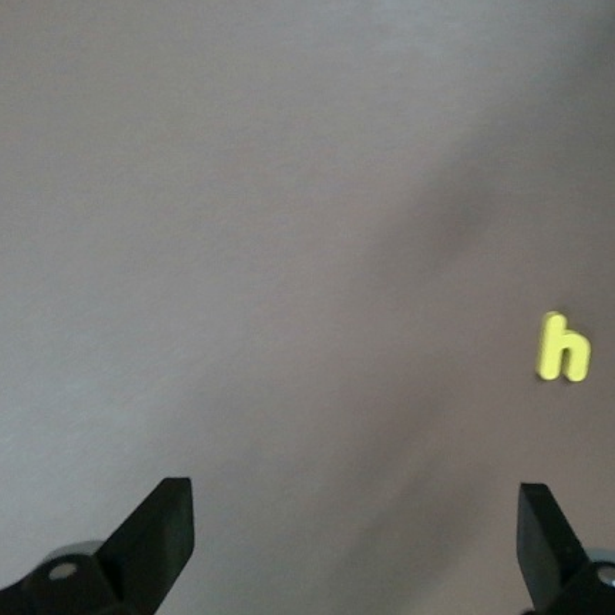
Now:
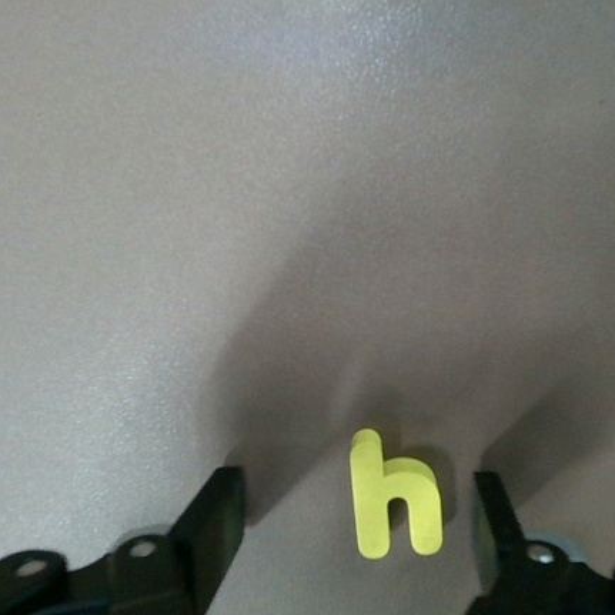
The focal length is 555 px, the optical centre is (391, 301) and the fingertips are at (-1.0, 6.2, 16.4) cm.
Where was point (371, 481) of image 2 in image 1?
[554, 337]
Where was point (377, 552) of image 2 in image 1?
[552, 376]
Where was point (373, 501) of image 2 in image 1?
[552, 347]
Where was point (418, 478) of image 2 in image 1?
[579, 339]
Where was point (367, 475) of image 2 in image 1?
[555, 333]
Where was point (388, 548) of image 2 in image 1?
[558, 374]
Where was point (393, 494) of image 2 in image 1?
[565, 345]
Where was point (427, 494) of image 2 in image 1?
[583, 347]
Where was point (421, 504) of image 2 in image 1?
[579, 352]
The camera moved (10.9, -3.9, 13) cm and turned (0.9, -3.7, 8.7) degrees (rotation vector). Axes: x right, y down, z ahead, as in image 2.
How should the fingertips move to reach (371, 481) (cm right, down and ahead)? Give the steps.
Same point in image 1: (554, 337)
Lens distortion: small
With the camera's turn undone = (554, 337) rotated by (-0.9, 3.7, -8.7) degrees = (598, 318)
Shift in x = 598 - 371 = 227 px
Pixels from centre = 598 - 391 = 207 px
Depth = (focal length * move right - pixels from centre * move ahead) / shift = (555 * 10.9 - 207 * 13) / 227 = (6049.5 - 2691) / 227 = 3358.5 / 227 = 14.8 cm
Right of the camera = (x - centre x) * depth / focal length = (371 - 391) * 14.8 / 555 = -0.5 cm
Down from the camera = (y - centre y) * depth / focal length = (481 - 301) * 14.8 / 555 = 4.8 cm
Offset = (right, down, depth) - fingertips = (-0.5, 4.8, 14.8) - (-1.0, 6.2, 16.4) = (0.5, -1.4, -1.6) cm
Between the fingers? maybe
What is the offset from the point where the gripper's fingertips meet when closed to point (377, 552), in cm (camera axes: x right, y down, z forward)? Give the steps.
Same point in image 1: (552, 376)
Lens distortion: small
With the camera's turn undone = (552, 376) rotated by (-0.9, 3.7, -8.7) degrees = (602, 358)
Shift in x = 602 - 377 = 225 px
Pixels from centre = 602 - 391 = 211 px
Depth = (focal length * move right - pixels from centre * move ahead) / shift = (555 * 10.9 - 211 * 13) / 225 = (6049.5 - 2743) / 225 = 3306.5 / 225 = 14.7 cm
Right of the camera = (x - centre x) * depth / focal length = (377 - 391) * 14.7 / 555 = -0.4 cm
Down from the camera = (y - centre y) * depth / focal length = (552 - 301) * 14.7 / 555 = 6.6 cm
Offset = (right, down, depth) - fingertips = (-0.4, 6.6, 14.7) - (-1.0, 6.2, 16.4) = (0.6, 0.4, -1.7) cm
Between the fingers? yes
